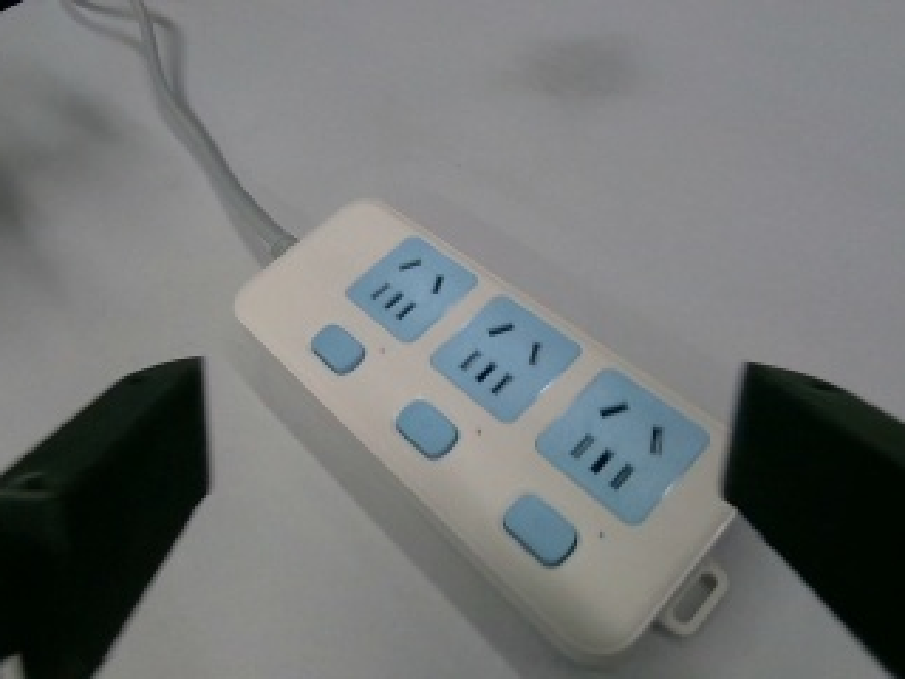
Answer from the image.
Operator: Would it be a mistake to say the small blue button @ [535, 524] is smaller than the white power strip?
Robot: No
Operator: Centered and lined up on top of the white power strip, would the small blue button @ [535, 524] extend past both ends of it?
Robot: No
